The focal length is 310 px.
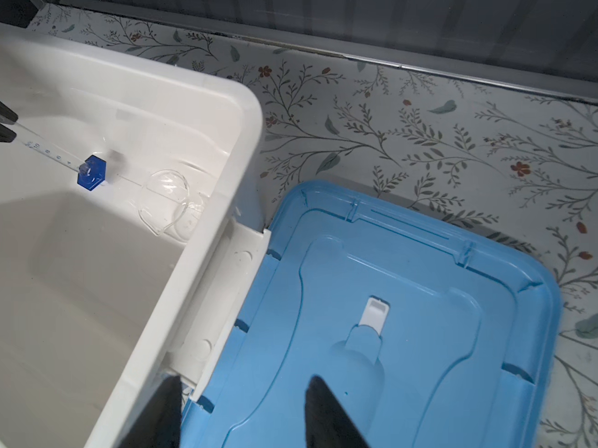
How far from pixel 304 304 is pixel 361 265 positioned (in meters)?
0.07

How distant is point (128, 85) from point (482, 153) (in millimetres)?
342

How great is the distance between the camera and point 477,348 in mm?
291

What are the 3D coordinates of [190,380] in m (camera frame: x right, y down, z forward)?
(-0.062, 0.083, 0.167)

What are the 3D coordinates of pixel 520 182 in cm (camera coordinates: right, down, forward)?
(20.6, -3.8, 33.7)

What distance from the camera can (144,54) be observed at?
1.433 ft

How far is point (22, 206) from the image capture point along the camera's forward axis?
31.9 centimetres

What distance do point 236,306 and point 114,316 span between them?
0.24 meters

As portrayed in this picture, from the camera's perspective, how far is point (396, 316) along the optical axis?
0.30m

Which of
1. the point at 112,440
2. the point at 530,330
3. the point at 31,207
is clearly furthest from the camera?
the point at 31,207

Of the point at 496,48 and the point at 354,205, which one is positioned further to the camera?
the point at 496,48

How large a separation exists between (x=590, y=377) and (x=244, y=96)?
33.0cm

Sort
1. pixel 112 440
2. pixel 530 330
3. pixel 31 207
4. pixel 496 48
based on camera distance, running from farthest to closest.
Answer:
pixel 496 48 → pixel 31 207 → pixel 530 330 → pixel 112 440

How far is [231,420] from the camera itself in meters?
0.28

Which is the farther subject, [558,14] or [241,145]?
[558,14]

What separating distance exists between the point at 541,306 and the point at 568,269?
0.04m

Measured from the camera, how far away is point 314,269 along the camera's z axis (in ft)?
1.04

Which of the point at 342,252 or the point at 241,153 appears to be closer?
the point at 241,153

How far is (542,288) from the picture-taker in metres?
0.30

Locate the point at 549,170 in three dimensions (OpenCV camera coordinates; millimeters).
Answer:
(230, -48, 338)

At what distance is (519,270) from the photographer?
303mm

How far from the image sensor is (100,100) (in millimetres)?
265

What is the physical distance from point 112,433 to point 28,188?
1.096 ft
